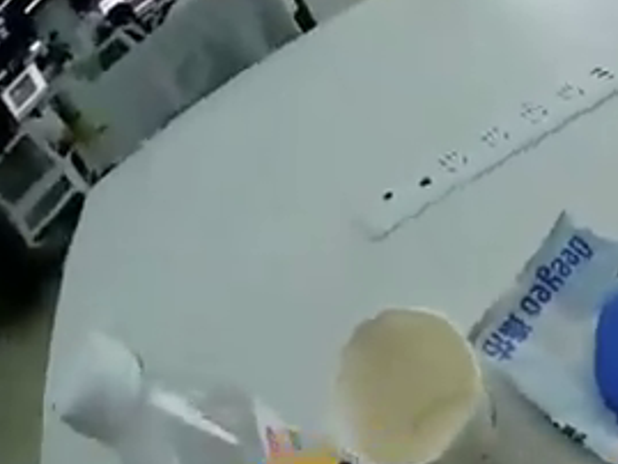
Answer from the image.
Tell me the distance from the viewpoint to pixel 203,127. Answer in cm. I'd estimate 76.6 cm.
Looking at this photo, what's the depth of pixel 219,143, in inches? 26.7 in or so.
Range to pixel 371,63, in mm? I'd estimate 611 mm.
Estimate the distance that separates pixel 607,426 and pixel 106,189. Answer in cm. I'd say 86.8 cm.
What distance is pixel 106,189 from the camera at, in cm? That's 85.4 cm.
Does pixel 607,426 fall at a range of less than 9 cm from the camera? No
